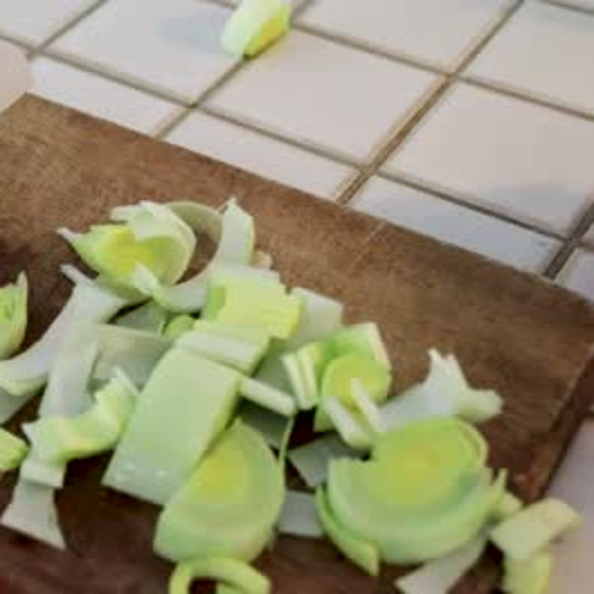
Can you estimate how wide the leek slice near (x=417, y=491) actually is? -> The real width of the leek slice near (x=417, y=491) is roughly 1.8 inches.
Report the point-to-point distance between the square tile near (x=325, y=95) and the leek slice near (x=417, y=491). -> The straight-line distance between the square tile near (x=325, y=95) and the leek slice near (x=417, y=491) is 10.2 inches.
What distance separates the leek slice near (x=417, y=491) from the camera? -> From the lens, the leek slice near (x=417, y=491) is about 27.7 inches away.
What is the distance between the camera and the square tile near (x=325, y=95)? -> In camera coordinates, the square tile near (x=325, y=95) has a depth of 35.9 inches.
